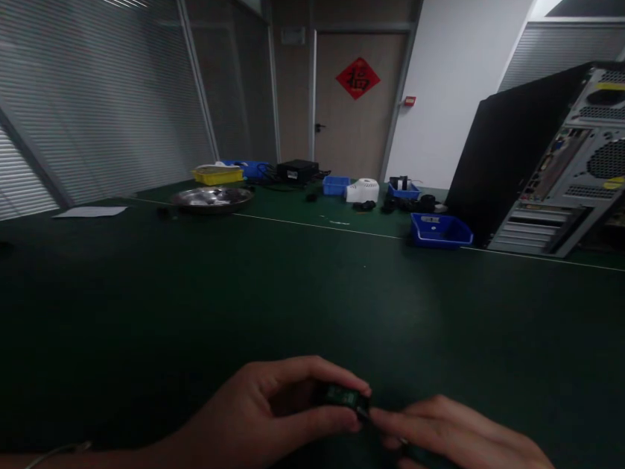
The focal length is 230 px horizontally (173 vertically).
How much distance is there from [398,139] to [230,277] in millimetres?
2972

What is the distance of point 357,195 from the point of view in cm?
73.3

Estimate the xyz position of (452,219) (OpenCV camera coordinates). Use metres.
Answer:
(0.348, -0.049, 0.524)

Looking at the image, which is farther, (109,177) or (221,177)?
(109,177)

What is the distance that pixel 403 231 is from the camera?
0.55 meters

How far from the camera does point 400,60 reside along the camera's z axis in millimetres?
2084

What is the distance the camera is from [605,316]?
470 millimetres

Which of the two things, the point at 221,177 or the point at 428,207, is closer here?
the point at 428,207

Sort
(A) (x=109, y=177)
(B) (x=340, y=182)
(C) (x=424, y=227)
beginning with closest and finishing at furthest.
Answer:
(C) (x=424, y=227), (B) (x=340, y=182), (A) (x=109, y=177)

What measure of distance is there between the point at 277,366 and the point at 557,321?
708 millimetres

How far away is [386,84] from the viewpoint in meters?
2.34

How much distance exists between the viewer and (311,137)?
3.12 m

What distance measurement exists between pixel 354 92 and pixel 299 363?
3.39 meters

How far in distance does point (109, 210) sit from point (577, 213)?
3.537ft

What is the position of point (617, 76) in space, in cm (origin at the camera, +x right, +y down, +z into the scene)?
(41.4, -28.6, 23.3)

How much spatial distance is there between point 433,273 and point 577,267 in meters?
0.34

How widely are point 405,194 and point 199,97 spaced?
2.22 metres

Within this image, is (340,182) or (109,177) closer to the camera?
(340,182)

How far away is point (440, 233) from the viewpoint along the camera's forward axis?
53.6cm

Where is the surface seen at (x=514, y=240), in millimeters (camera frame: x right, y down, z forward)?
(441, 19, 440)

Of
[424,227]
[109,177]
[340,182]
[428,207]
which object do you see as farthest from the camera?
[109,177]

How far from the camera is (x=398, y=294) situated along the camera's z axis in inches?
21.08

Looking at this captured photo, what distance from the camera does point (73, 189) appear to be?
173.5 centimetres
